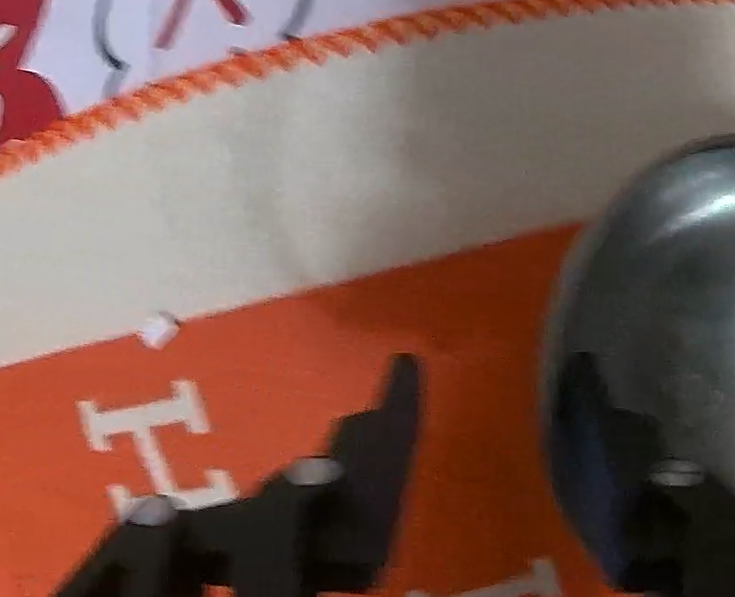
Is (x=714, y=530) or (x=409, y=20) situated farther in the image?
(x=409, y=20)

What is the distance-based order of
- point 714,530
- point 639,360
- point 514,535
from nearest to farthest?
point 714,530, point 639,360, point 514,535

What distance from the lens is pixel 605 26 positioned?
157 mm

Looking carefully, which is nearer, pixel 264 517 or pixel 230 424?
pixel 264 517

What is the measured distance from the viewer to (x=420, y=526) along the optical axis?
150 mm

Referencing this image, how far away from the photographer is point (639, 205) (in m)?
0.098

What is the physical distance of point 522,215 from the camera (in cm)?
15.5

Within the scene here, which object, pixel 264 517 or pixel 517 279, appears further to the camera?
pixel 517 279

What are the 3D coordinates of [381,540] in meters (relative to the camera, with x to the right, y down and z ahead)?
(0.001, 0.035, 0.074)

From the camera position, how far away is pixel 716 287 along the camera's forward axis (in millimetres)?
108

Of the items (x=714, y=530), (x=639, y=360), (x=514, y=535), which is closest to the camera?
(x=714, y=530)

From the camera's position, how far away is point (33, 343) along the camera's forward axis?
0.546 feet

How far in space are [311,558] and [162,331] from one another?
11.0cm

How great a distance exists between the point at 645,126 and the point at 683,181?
0.223 feet

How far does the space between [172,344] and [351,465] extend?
9.5 cm

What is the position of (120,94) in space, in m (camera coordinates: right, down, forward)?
(-0.092, -0.068, 0.172)

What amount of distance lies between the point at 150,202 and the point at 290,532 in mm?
128

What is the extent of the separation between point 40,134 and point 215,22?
0.263 feet

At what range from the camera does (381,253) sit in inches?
6.21

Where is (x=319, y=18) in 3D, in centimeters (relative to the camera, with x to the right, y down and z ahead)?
(-2.0, -9.3, 16.7)

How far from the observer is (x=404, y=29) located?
164 mm

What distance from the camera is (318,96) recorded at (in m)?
0.164

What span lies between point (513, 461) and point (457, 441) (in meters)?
0.017
